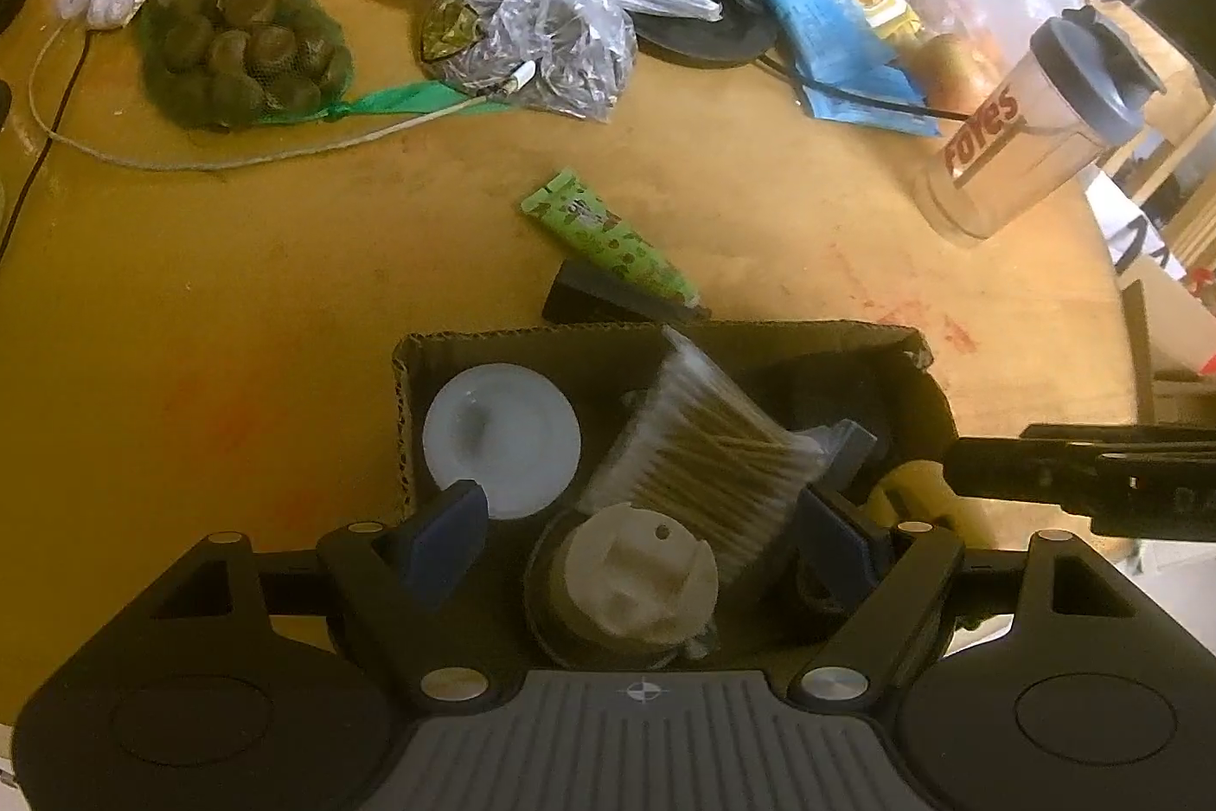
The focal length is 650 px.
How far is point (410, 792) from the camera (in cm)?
4.4
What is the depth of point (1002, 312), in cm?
42.5
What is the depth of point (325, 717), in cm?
5.1
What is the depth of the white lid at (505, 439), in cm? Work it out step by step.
True size ~ 5.5 cm
Edge pixels: (434, 398), (573, 478)
Apparent size = sqrt((573 - 434)**2 + (478 - 398)**2) = 160 px
Distance = focal length * true size / apparent size = 650 * 5.5 / 160 = 22.3 cm
